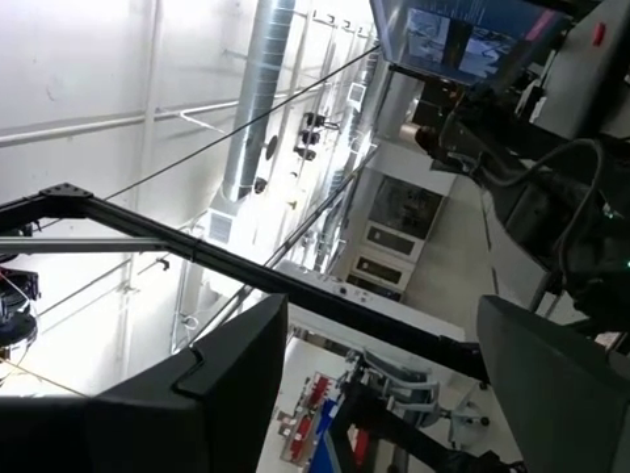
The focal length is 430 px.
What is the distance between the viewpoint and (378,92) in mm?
5506

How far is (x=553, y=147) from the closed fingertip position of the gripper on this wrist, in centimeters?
58.5

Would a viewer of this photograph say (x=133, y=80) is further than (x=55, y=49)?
Yes

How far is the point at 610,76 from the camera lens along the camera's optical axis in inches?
33.22

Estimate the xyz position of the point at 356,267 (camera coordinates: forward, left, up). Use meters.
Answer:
(5.676, -0.561, -0.413)

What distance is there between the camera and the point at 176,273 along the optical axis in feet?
14.63

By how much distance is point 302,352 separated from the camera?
17.680ft

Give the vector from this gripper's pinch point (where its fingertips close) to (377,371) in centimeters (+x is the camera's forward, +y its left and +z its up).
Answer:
(347.0, -51.5, -112.3)

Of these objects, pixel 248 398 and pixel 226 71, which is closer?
pixel 248 398

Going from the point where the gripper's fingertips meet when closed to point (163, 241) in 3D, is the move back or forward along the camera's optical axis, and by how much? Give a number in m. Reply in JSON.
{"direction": "forward", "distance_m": 0.688}

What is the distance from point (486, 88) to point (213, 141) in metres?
3.78

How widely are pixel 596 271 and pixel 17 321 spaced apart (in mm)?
2747

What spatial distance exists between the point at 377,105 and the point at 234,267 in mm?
5149

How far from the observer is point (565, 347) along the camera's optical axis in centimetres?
7.2

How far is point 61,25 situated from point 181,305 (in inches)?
120.68

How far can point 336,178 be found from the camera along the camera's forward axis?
569.4 cm

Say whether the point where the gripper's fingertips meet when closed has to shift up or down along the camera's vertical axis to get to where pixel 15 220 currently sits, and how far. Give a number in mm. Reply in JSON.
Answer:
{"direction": "up", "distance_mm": 46}

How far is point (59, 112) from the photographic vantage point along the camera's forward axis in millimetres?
2537

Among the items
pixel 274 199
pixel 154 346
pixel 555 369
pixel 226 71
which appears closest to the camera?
pixel 555 369

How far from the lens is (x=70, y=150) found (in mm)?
2719

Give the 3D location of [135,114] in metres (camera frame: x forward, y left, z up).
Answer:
(3.111, 1.269, 0.864)

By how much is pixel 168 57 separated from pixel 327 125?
2.60 m

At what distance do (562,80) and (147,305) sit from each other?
3.97m

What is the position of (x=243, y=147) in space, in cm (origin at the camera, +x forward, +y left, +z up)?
(391.4, 64.1, 80.3)

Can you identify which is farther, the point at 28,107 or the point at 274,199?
the point at 274,199

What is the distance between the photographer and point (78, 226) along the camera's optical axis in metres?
2.95

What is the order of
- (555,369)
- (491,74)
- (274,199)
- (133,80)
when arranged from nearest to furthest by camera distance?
1. (555,369)
2. (491,74)
3. (133,80)
4. (274,199)
